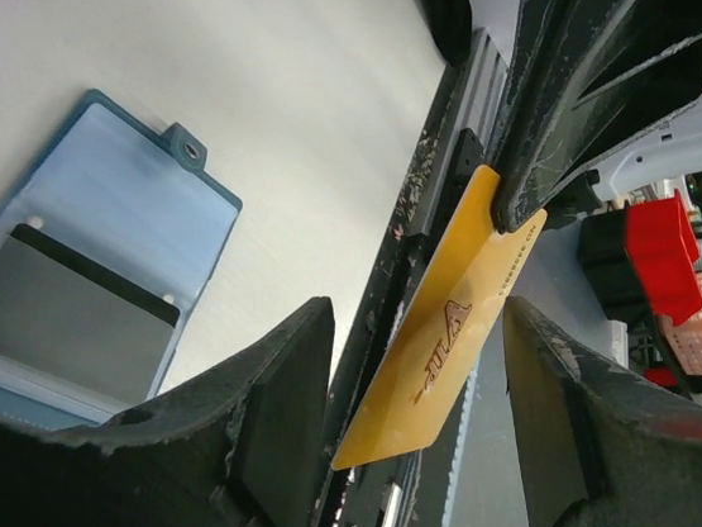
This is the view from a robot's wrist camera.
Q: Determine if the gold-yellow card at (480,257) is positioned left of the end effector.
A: no
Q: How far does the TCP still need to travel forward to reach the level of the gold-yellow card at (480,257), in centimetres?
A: 0.8 cm
